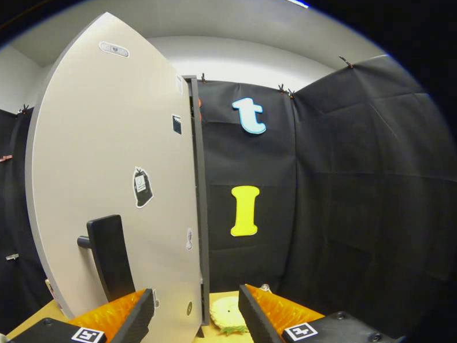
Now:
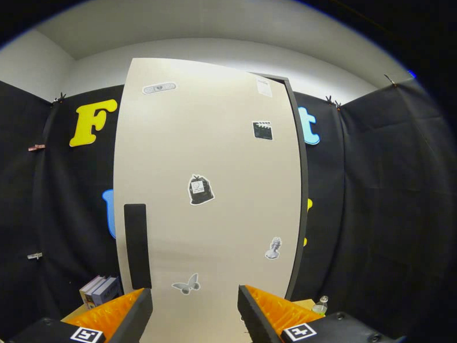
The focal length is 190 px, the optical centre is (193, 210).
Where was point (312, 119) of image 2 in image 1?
[258, 109]
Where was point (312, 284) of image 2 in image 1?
[272, 273]
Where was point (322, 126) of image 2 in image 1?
[270, 115]
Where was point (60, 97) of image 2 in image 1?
[23, 108]
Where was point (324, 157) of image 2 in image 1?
[271, 145]
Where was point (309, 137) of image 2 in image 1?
[253, 126]
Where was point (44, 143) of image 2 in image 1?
[11, 153]
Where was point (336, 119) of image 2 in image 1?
[287, 106]
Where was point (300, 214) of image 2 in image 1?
[197, 203]
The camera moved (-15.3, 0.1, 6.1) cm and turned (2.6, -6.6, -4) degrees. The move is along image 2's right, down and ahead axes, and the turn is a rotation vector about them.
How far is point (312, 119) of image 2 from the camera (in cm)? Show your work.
Same point in image 1: (258, 109)
Lens distortion: too large to triangulate
Depth ≈ 80.1 cm
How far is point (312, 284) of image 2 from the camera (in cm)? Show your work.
Same point in image 1: (272, 273)
Lens distortion: too large to triangulate
Depth ≈ 90.0 cm
